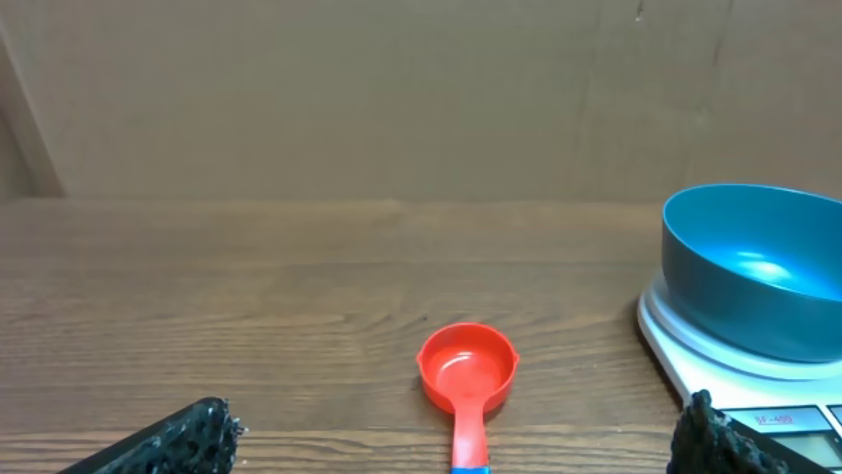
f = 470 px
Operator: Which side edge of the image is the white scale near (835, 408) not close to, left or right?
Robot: left
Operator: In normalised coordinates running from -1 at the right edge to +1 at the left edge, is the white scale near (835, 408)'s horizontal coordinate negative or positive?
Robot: negative
